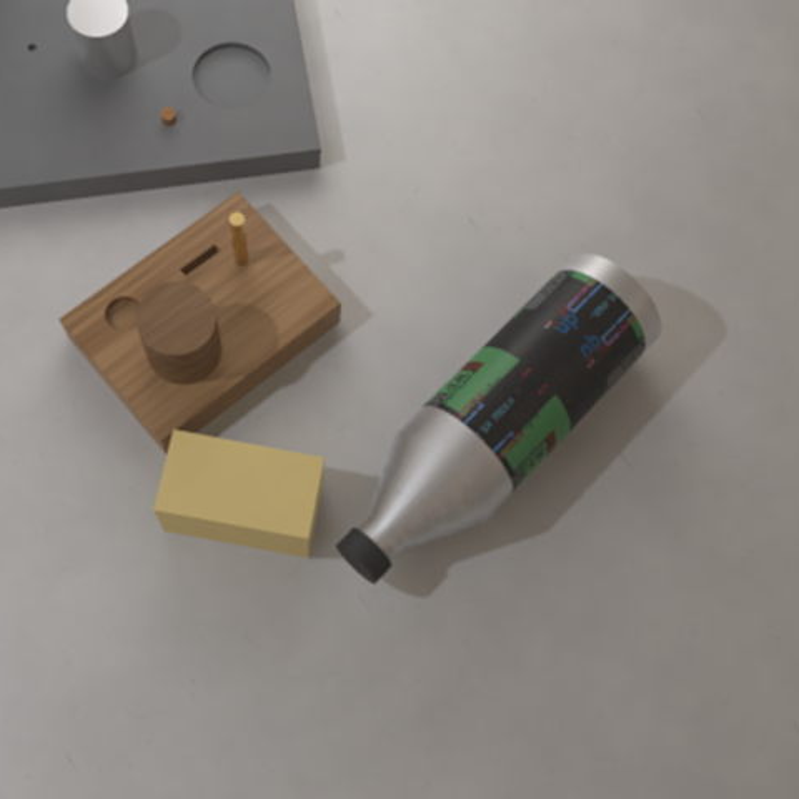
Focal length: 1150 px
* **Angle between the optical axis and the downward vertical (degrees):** 20 deg
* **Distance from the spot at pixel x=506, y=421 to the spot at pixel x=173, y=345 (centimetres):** 18.4 centimetres
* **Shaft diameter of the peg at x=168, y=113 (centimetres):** 0.9 centimetres
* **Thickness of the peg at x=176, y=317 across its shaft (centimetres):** 4.3 centimetres
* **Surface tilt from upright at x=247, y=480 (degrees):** 90 deg
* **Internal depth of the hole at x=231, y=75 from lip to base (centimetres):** 0.6 centimetres
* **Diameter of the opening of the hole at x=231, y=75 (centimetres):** 5.0 centimetres
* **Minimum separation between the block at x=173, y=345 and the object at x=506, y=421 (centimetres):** 8.0 centimetres
